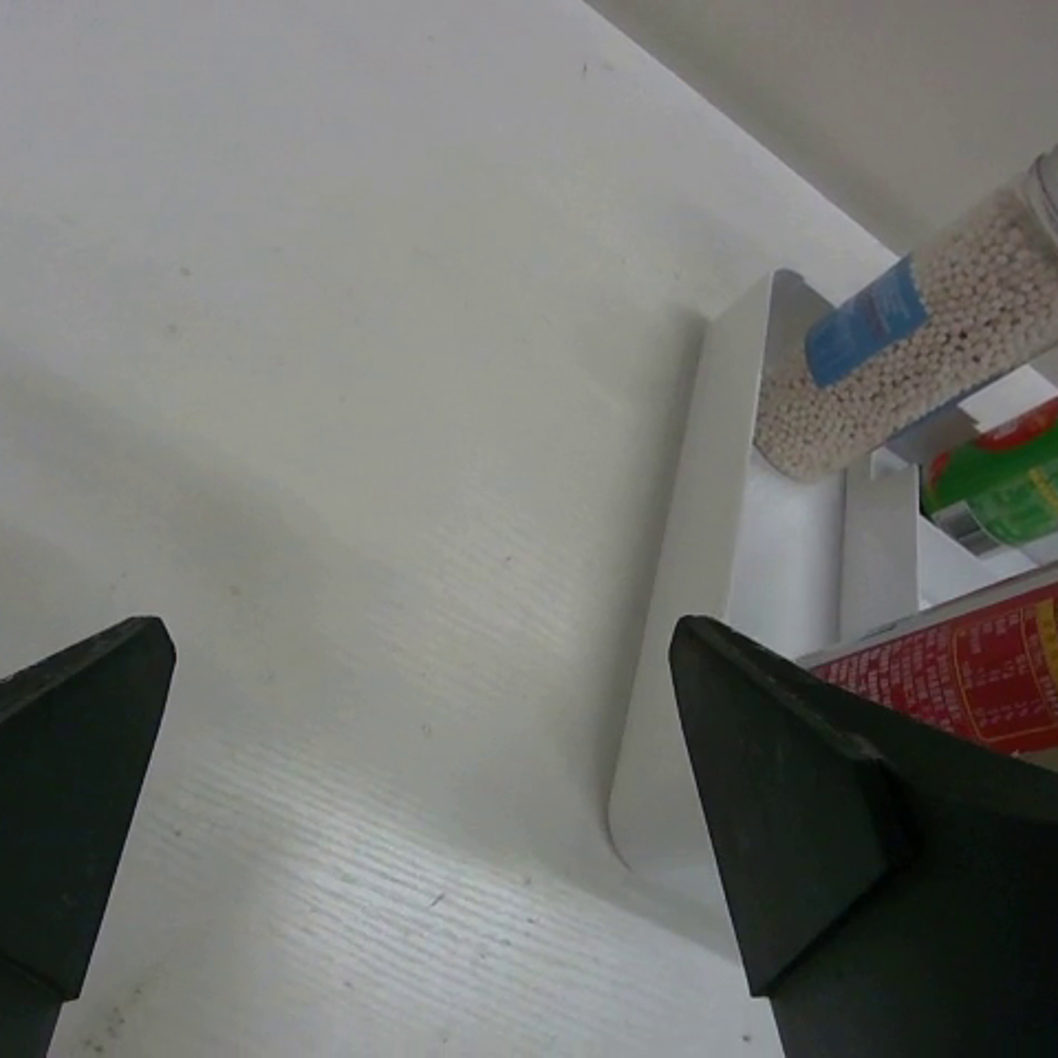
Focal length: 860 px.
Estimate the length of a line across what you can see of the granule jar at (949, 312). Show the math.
Actual size ≈ 5.4 cm
Endpoints: (912, 254), (992, 378)
Apparent size = sqrt((992 - 912)^2 + (378 - 254)^2) = 148 px
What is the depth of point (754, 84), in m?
0.529
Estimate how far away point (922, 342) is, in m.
0.315
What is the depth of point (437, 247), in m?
0.339
